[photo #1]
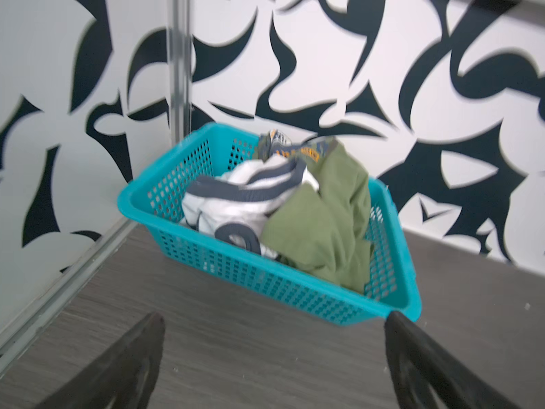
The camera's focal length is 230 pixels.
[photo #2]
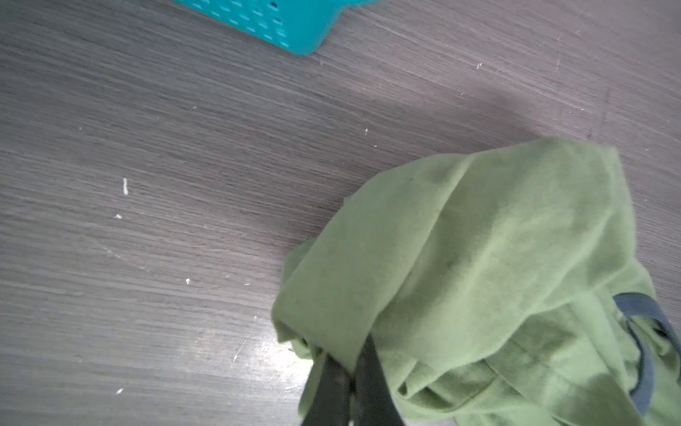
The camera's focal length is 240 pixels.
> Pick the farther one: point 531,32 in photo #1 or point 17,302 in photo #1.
point 531,32 in photo #1
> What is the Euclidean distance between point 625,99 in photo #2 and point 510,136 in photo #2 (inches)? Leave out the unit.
5.5
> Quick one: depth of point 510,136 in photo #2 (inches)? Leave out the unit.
8.0
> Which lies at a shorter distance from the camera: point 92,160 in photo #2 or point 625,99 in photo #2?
point 92,160 in photo #2
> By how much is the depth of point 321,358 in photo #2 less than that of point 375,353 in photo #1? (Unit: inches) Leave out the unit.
9.1
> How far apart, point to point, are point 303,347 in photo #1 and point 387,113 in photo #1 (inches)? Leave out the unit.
16.1
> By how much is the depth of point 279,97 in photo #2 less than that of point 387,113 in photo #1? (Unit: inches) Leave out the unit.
11.0
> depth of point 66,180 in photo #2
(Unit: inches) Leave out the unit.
5.6
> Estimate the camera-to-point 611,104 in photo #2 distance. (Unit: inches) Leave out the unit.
8.9
